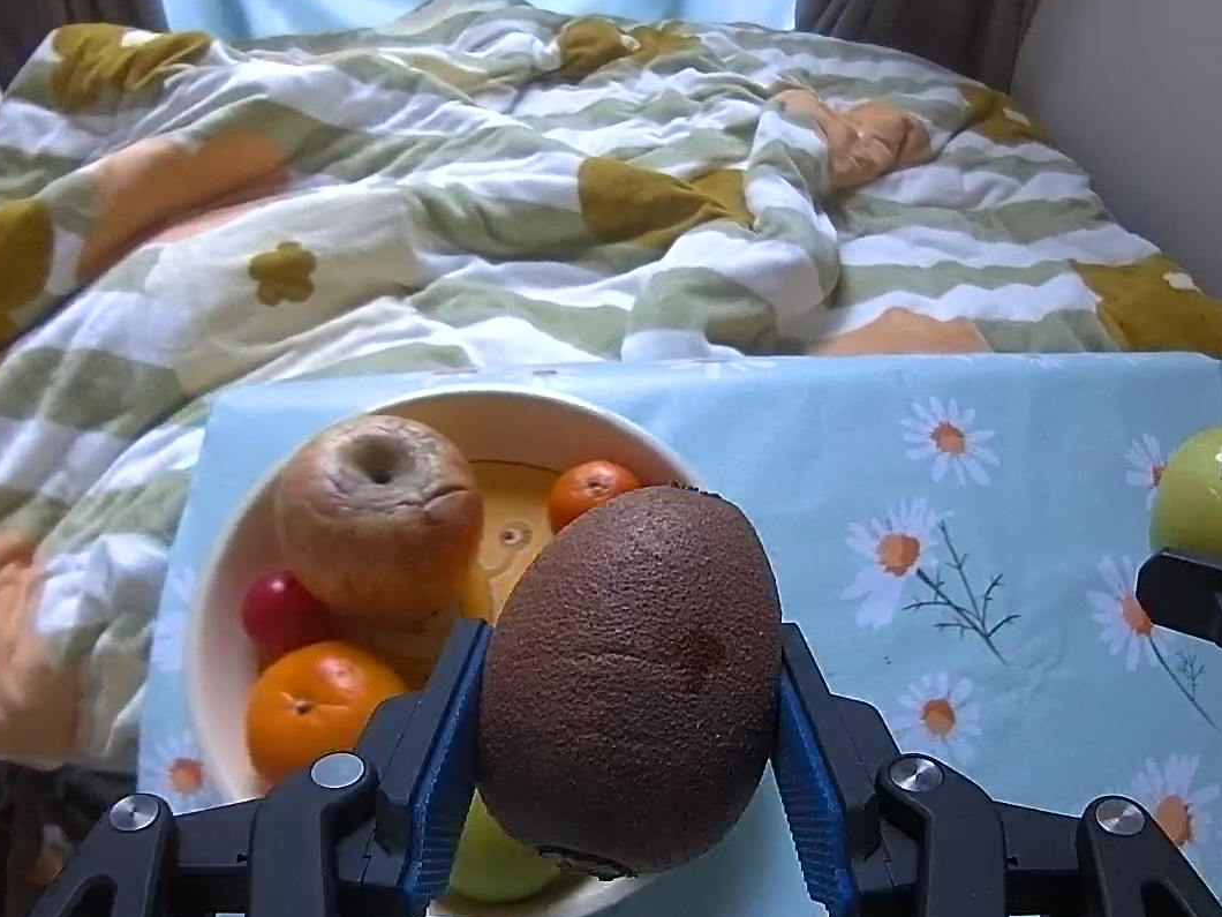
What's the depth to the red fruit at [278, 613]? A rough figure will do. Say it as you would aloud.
Twenty-two centimetres.
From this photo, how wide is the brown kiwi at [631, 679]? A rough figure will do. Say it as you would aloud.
Four centimetres.
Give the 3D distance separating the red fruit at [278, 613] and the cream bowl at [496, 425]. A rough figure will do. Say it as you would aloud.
Eleven centimetres.
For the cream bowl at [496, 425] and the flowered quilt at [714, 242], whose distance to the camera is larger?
The flowered quilt.
